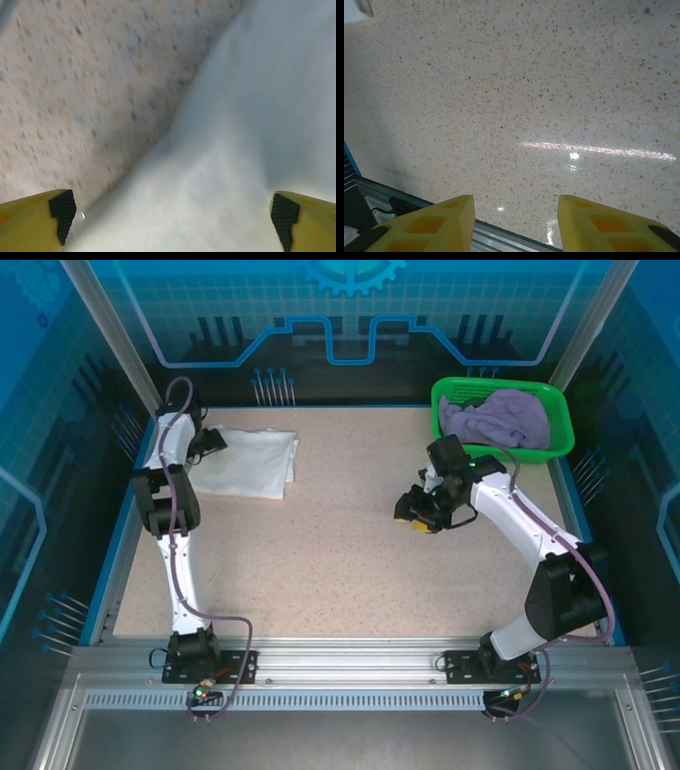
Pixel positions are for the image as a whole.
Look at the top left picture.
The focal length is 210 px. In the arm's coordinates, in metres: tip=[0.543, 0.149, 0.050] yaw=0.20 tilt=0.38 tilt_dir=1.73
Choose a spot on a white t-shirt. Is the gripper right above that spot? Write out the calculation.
White t-shirt: at (252, 157)
Spot straight below the gripper: (170, 177)
Offset right in the image ≈ 0.048 m
Offset up in the image ≈ 0.013 m
Image right, in the arm's axes = (cos(yaw), sin(yaw)) = (cos(0.20), sin(0.20)) = (0.980, 0.199)
Image up, in the arm's axes = (-sin(yaw), cos(yaw)) = (-0.199, 0.980)
Move = offset right × image right + offset up × image up = 0.048 × (0.980, 0.199) + 0.013 × (-0.199, 0.980) = (0.044, 0.022) m
Target = tip + move = (0.543, 0.149) + (0.044, 0.022) = (0.587, 0.171) m
Length of the move = √(0.044² + 0.022²) = 0.049 m
Lined up (within 0.02 m)? 0.049 ≥ 0.02, so no
